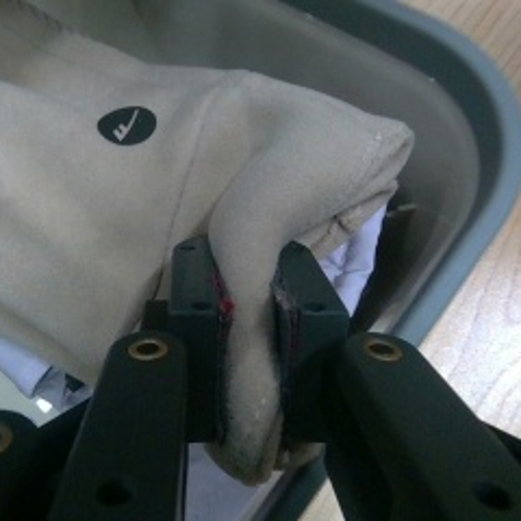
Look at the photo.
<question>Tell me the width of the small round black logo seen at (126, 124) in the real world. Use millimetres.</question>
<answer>around 16 millimetres</answer>
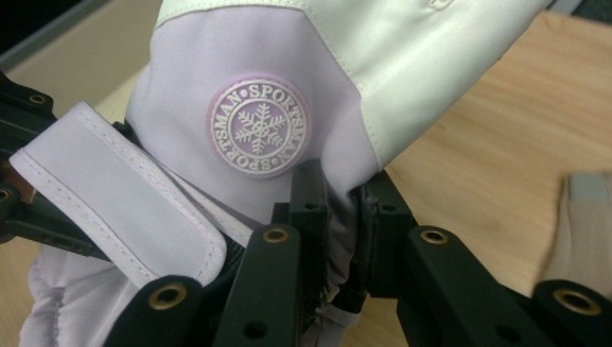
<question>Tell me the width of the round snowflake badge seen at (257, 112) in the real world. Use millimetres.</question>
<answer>around 26 millimetres</answer>
